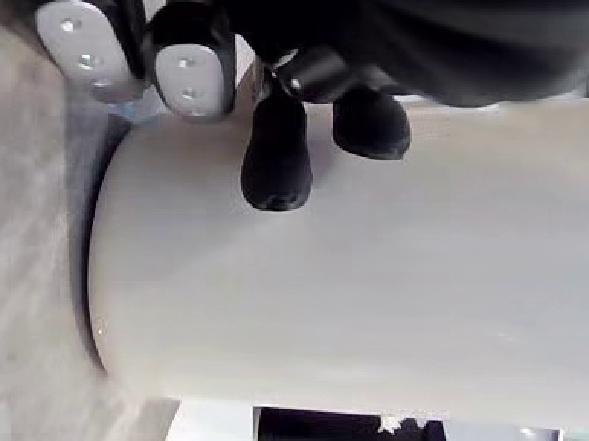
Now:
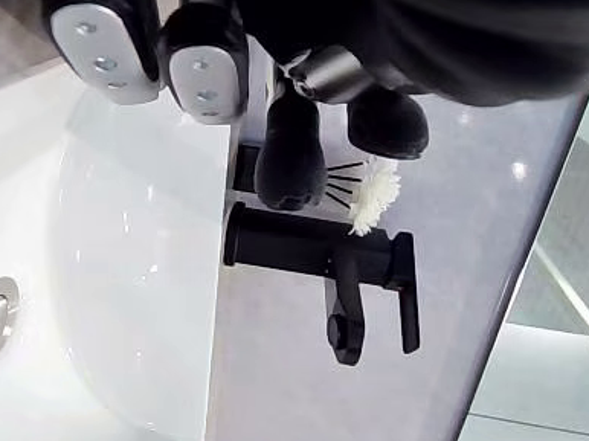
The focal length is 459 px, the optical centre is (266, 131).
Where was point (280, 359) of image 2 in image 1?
out of view
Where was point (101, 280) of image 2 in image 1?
out of view
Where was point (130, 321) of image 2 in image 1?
out of view
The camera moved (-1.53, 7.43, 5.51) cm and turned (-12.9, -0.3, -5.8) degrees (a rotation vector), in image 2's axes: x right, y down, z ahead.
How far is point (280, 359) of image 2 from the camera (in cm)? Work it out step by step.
Same point in image 1: out of view, so can't triangulate
Estimated depth ~ 55.3 cm
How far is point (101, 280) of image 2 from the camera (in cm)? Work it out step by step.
Same point in image 1: out of view, so can't triangulate
Estimated depth ~ 16.6 cm
